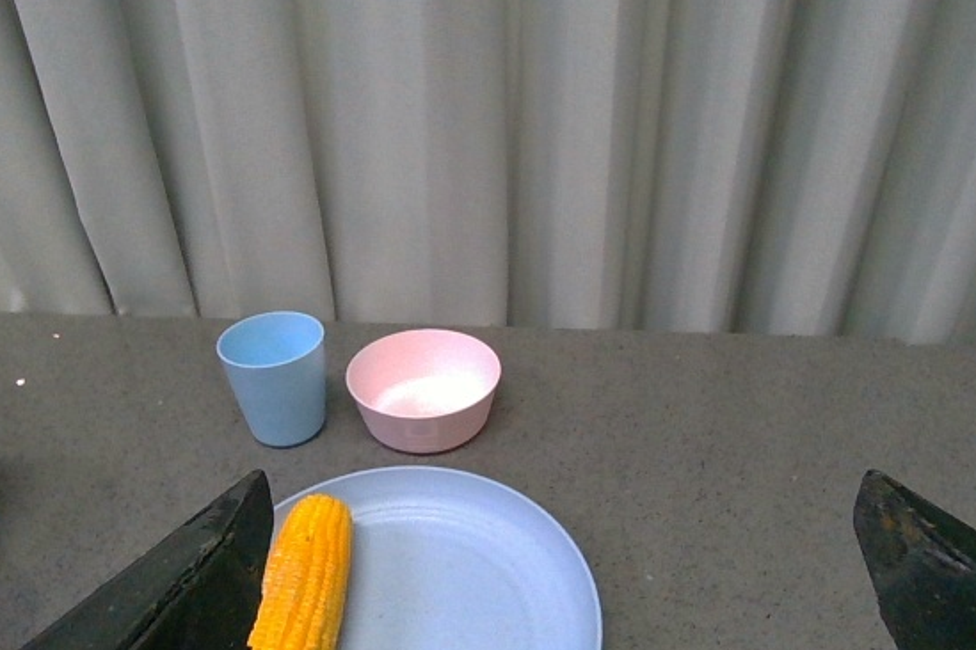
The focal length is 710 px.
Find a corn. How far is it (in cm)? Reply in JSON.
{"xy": [292, 613], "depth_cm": 35.2}
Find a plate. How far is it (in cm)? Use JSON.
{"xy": [456, 606], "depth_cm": 40.7}
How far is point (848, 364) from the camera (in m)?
0.63
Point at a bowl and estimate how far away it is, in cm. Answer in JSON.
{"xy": [424, 386], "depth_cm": 59.5}
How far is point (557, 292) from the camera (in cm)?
68.9
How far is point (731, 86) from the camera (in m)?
0.58
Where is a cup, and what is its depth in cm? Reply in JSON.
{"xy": [272, 377], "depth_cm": 49.4}
